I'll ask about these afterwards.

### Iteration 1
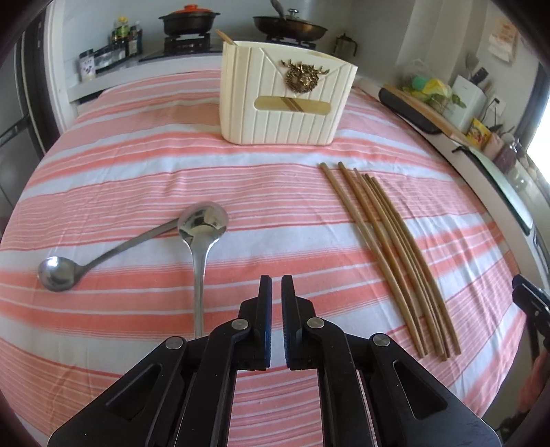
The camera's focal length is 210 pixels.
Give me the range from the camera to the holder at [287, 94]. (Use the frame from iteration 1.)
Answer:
20.8 cm

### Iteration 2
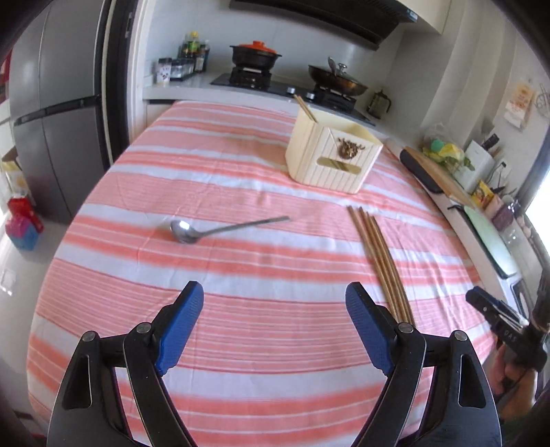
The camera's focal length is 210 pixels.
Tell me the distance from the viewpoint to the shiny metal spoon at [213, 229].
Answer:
27.8 cm
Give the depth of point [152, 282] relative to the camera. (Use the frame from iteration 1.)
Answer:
13.4 cm

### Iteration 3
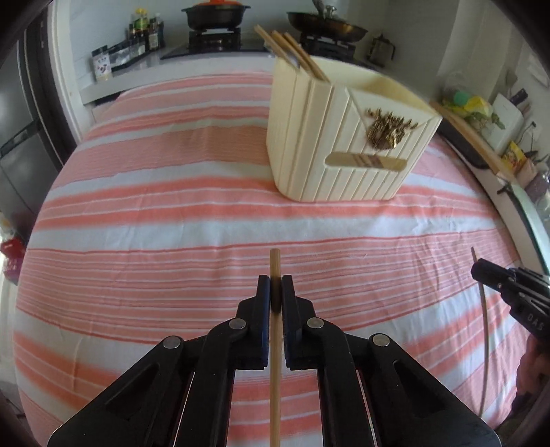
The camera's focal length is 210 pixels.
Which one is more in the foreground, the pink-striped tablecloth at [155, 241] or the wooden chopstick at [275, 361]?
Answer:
the wooden chopstick
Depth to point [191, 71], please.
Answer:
40.7 cm
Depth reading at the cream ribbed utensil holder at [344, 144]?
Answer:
16.1 cm
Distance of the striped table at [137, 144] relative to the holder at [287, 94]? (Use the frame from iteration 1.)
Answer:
20.1 cm
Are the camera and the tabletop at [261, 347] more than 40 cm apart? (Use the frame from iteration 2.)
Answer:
no
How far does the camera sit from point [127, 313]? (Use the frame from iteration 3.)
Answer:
13.4 cm
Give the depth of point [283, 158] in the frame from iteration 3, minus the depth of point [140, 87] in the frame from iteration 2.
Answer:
-34.1 cm
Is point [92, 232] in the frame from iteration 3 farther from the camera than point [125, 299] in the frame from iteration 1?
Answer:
yes
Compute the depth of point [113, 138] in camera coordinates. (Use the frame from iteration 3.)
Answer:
25.6 cm
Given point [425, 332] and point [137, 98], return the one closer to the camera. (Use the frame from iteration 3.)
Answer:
point [425, 332]
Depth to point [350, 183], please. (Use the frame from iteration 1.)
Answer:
23.5 cm
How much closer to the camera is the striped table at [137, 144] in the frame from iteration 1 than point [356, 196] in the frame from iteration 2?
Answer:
21.1 cm
